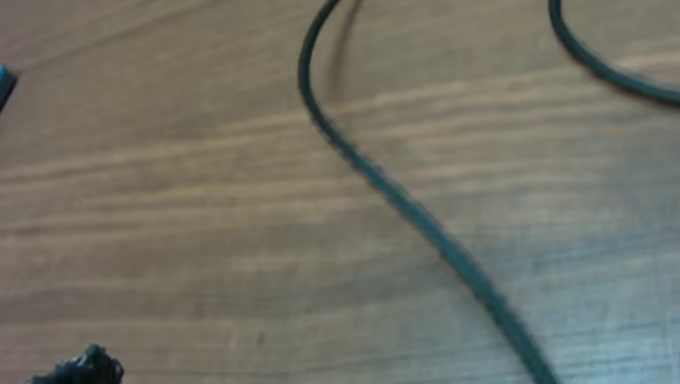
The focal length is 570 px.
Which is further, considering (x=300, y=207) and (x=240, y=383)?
(x=300, y=207)

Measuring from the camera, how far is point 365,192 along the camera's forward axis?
0.672 feet

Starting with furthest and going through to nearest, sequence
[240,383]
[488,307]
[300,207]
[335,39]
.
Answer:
[335,39]
[300,207]
[240,383]
[488,307]

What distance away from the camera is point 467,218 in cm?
18.1

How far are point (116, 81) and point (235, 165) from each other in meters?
0.116

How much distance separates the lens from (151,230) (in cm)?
24.1

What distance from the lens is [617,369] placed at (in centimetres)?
13.9

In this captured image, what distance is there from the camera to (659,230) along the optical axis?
153 mm

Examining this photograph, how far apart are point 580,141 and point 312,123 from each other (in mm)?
107

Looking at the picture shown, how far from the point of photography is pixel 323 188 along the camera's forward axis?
21.4 centimetres

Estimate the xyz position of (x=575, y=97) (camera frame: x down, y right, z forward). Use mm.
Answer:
(-33, 82, 188)

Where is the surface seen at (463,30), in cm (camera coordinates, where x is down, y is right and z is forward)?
(-6.7, 5.1, 22.9)

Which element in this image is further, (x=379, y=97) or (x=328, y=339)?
(x=379, y=97)

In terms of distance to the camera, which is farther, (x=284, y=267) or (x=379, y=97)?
(x=379, y=97)

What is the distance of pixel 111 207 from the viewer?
0.259m

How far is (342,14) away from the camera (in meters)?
0.268

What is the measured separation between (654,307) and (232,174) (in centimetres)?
16.3

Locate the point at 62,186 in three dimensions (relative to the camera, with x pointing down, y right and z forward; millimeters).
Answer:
(-3, -128, 282)

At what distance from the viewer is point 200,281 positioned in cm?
21.5

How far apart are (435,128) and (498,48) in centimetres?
4.3

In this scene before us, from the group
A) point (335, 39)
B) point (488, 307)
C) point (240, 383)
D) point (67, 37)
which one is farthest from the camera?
point (67, 37)

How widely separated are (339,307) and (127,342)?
8.2 centimetres

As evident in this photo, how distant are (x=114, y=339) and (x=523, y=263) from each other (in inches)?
5.81
